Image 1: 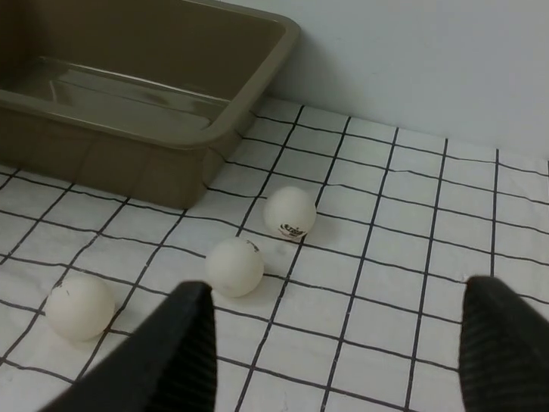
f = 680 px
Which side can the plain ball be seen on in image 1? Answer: left
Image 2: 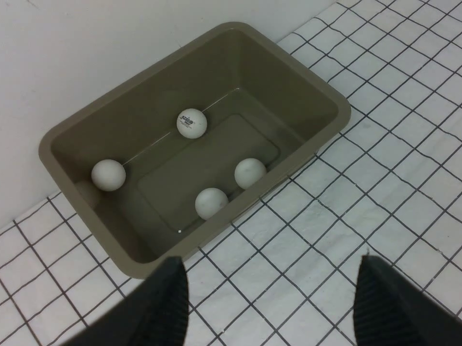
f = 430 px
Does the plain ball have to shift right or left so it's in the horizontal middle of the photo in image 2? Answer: right
